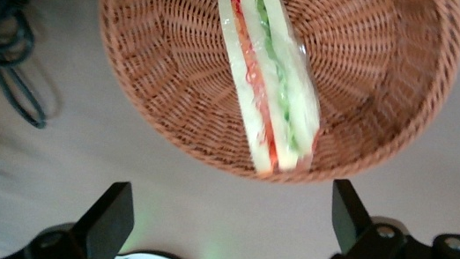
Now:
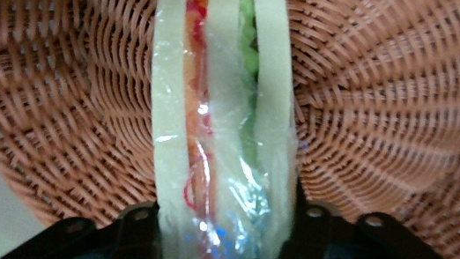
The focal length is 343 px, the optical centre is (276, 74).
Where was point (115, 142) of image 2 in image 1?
[200, 95]
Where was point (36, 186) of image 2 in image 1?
[167, 125]
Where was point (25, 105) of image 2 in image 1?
[150, 82]
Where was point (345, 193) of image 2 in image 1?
[338, 84]
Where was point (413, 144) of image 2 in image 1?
[364, 41]
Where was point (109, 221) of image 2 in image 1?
on the gripper
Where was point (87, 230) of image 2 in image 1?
on the gripper
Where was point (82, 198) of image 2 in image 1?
[192, 129]
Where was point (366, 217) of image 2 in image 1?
on the gripper
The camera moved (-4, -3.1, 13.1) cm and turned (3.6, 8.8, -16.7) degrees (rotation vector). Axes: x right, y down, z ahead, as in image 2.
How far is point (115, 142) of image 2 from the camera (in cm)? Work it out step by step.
Match in image 1: (200, 95)
Lens distortion: small
Corrected for the turn = (200, 95) rotated by (-3.6, -8.8, 16.7) degrees = (136, 86)
Shift in y = 86 - 142 = -56 px
Pixels from centre = 86 - 74 = 12 px
Depth = (focal length * move down - pixels from centre * move ahead) / shift = (343 * (-3.1) - 12 * 13.1) / (-56) = (-1063.3 - 157.2) / (-56) = -1220.5 / (-56) = 21.8 cm
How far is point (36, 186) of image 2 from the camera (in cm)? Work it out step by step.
Match in image 1: (167, 125)
Lens distortion: small
Corrected for the turn = (167, 125) rotated by (-3.6, -8.8, 16.7) degrees = (91, 107)
Shift in y = 107 - 186 = -79 px
Pixels from centre = 107 - 74 = 33 px
Depth = (focal length * move down - pixels from centre * move ahead) / shift = (343 * (-3.1) - 33 * 13.1) / (-79) = (-1063.3 - 432.3) / (-79) = -1495.6 / (-79) = 18.9 cm
